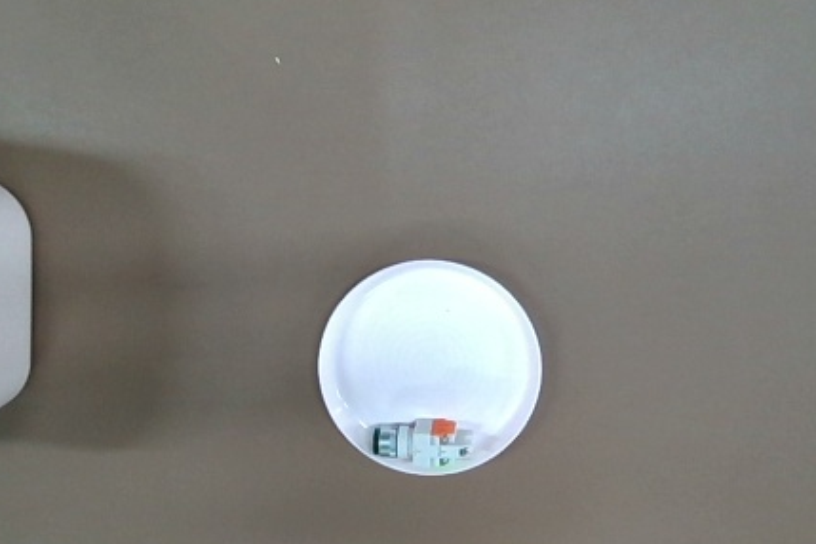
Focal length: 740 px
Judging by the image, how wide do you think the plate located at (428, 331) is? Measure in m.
0.185 m.
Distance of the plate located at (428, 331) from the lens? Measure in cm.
61.7 cm.
